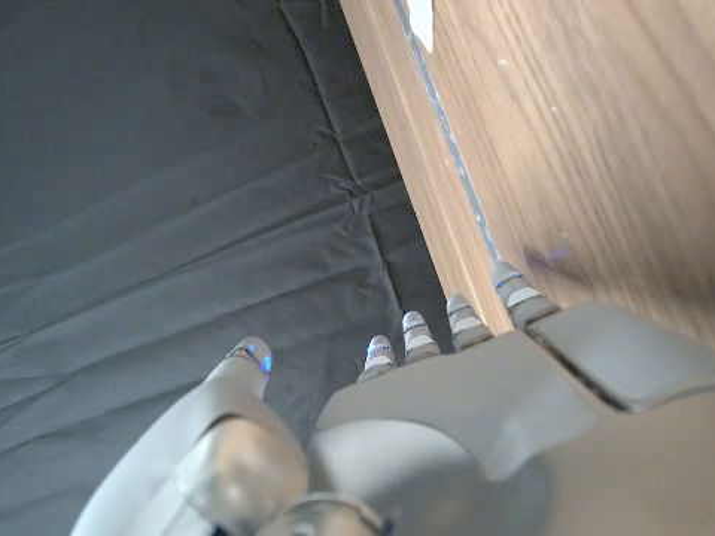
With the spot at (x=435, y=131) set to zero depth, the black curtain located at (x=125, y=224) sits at 31.9cm.
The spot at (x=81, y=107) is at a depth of 66.4cm.
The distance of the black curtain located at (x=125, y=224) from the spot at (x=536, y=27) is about 68.5cm.
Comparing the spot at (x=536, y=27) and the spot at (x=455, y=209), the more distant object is the spot at (x=455, y=209).
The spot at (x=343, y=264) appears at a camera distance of 56.7cm.
